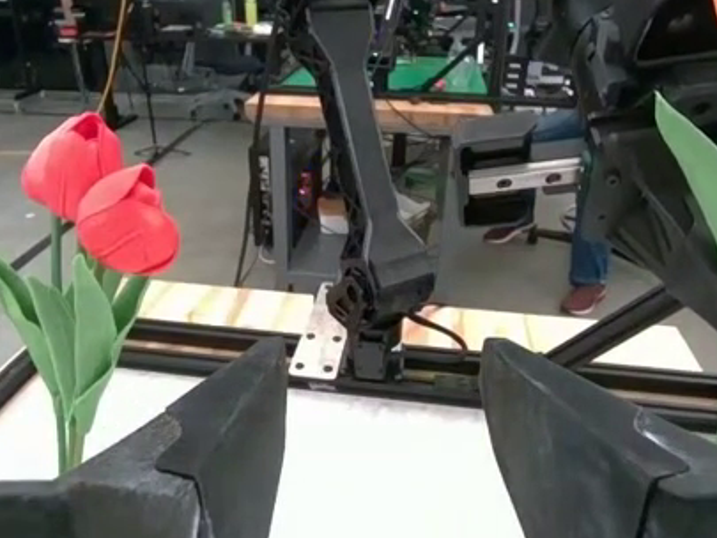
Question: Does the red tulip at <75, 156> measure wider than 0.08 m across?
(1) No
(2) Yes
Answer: 1

